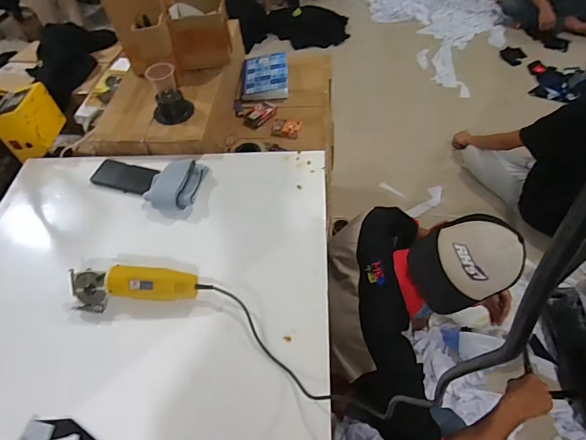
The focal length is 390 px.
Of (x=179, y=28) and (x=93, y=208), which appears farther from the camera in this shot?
(x=179, y=28)

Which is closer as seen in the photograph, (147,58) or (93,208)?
(93,208)

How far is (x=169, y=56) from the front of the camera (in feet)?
3.49

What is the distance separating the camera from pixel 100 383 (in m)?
0.70

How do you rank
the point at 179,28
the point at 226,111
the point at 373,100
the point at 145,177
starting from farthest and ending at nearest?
the point at 373,100, the point at 226,111, the point at 179,28, the point at 145,177

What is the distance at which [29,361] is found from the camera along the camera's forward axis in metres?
0.73

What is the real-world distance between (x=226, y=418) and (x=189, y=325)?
0.607ft

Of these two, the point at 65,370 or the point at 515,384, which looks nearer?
the point at 65,370

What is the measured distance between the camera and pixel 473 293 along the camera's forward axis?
2.499ft

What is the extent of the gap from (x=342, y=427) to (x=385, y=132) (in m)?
1.59

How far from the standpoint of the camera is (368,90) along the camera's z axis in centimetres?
249.1

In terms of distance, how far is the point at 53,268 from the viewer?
0.81m

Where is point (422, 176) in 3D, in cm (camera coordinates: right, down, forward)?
(67.1, -22.4, 200.9)

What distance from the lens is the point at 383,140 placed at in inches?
87.92

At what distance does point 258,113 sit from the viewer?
121.0 centimetres

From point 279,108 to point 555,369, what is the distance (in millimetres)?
1293

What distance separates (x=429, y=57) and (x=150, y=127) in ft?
7.16

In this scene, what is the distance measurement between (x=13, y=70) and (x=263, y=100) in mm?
888

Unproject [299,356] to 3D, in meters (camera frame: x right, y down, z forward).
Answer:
(0.012, 0.243, 0.688)

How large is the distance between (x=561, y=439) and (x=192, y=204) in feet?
4.46

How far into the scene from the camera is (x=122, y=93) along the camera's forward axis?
1.11 meters

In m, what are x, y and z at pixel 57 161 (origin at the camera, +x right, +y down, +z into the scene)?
(-0.604, -0.151, 0.994)

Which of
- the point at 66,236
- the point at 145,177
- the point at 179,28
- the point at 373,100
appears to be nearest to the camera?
the point at 66,236
